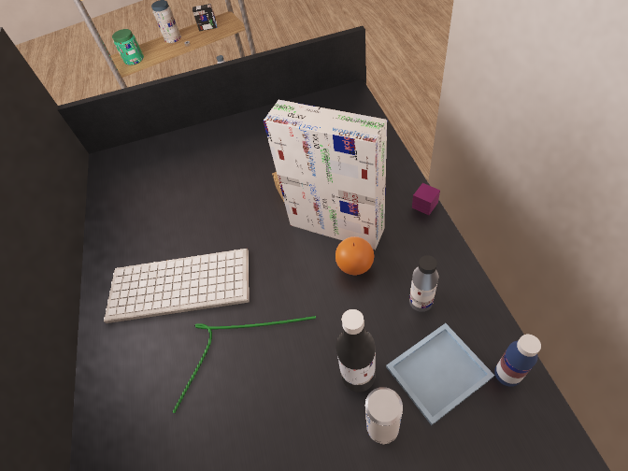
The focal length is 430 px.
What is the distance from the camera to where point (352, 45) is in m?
1.200

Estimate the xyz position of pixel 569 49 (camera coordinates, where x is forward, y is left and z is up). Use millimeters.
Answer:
(849, -505, 369)

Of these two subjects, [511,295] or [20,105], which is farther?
[511,295]

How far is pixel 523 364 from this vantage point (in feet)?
2.142

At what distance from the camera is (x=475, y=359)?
75.3cm

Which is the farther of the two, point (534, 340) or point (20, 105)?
point (20, 105)

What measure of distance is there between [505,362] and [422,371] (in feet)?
0.457

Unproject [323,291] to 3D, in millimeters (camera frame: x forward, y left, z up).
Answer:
(881, -20, -114)

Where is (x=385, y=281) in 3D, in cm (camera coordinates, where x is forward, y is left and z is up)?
(87.7, -14.6, -9.4)

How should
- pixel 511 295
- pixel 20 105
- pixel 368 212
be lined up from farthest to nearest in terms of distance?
1. pixel 511 295
2. pixel 20 105
3. pixel 368 212

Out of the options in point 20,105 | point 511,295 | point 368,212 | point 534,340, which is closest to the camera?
point 534,340

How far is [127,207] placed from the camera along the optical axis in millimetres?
1087

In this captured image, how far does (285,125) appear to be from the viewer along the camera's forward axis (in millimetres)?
738

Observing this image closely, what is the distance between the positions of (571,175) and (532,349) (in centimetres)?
50.3

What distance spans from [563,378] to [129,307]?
1.170 metres

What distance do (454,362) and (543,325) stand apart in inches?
25.02

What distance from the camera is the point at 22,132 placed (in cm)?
91.0

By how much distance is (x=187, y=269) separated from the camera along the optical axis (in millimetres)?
932

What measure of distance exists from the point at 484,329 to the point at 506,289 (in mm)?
676

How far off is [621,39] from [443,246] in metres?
0.472

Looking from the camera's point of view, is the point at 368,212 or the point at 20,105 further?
the point at 20,105

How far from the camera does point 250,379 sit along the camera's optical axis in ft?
2.589

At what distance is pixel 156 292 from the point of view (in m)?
0.908
